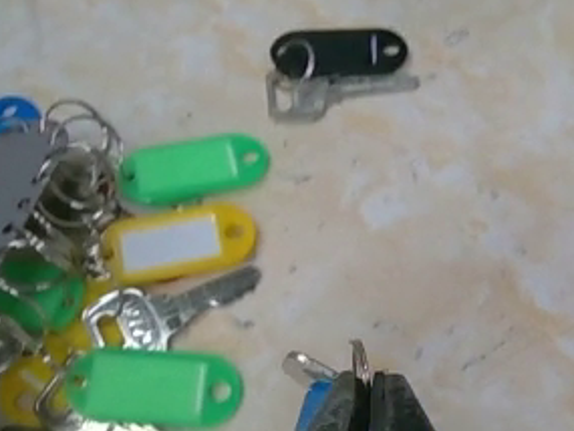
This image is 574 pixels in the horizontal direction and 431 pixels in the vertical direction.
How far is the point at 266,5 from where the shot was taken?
308 millimetres

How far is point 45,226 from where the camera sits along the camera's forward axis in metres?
0.243

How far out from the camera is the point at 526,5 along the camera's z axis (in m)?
0.292

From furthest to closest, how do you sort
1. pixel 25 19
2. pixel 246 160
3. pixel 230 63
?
pixel 25 19 > pixel 230 63 > pixel 246 160

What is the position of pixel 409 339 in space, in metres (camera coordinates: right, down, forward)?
(0.037, 0.037, 0.231)

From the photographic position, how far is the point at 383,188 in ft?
0.850

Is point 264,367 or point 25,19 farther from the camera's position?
point 25,19

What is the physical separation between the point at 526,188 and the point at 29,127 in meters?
0.165

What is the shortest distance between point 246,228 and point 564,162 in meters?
0.107

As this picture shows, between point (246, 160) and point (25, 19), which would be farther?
point (25, 19)

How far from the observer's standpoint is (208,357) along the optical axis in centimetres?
23.2

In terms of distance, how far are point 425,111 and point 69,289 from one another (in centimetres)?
12.9

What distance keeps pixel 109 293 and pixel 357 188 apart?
0.276ft

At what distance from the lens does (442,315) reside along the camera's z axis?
23.3 cm

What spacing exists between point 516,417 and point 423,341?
0.035 metres

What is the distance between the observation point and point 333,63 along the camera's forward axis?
28.3 centimetres

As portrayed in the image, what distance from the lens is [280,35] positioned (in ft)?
0.982

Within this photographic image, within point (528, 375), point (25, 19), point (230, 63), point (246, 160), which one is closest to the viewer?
point (528, 375)

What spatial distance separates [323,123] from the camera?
27.5 centimetres

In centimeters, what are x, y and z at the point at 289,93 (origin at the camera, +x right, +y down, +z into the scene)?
(0.2, -4.2, 28.3)

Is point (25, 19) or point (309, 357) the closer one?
point (309, 357)

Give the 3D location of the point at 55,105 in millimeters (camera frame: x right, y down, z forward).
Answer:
(-79, -37, 292)

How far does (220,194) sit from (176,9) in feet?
0.283
